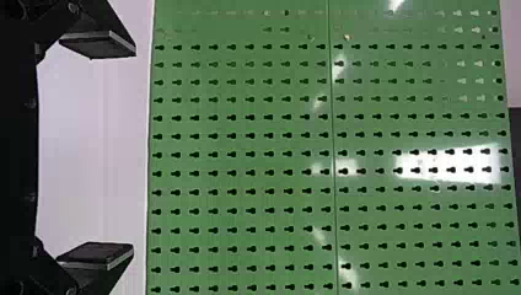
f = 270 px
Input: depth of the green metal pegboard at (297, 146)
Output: 73.2 cm
